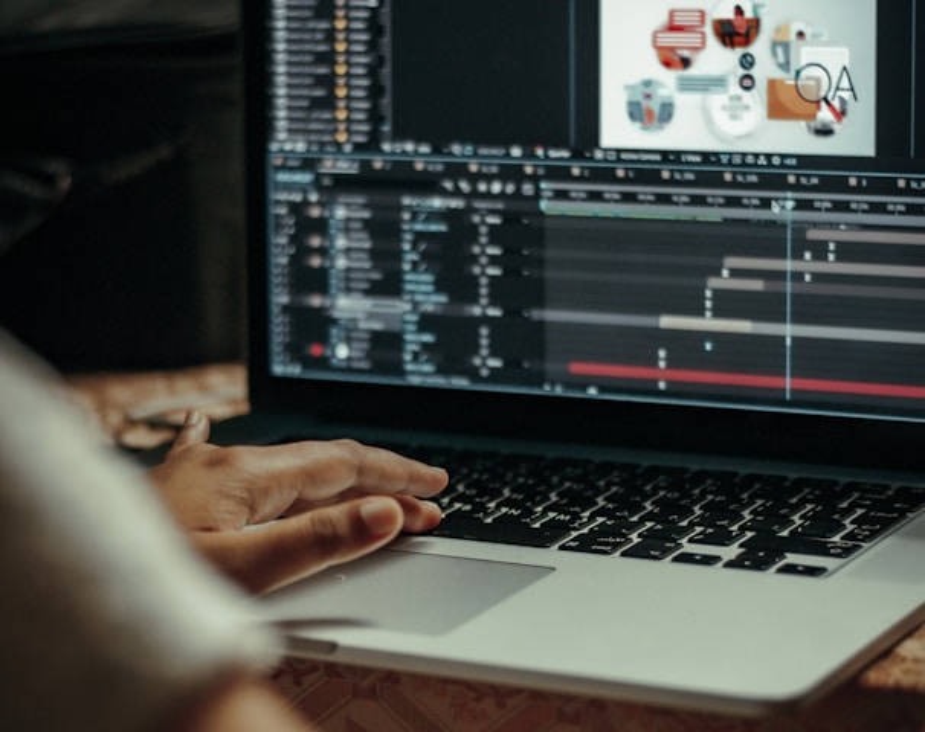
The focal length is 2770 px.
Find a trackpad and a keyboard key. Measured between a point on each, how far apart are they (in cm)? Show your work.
Trackpad: at (402, 592), depth ≈ 124.3 cm
Keyboard key: at (499, 532), depth ≈ 133.2 cm
Difference in the image plane ≈ 5.0 cm
Depth difference = 133.2 − 124.3 = 8.9 cm
Straight-line distance = √(difference in the image plane² + depth difference²) = √(5.0² + 8.9²) = 10.2 cm
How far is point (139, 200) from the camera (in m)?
1.652
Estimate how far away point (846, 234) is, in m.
1.402
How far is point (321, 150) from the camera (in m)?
1.524
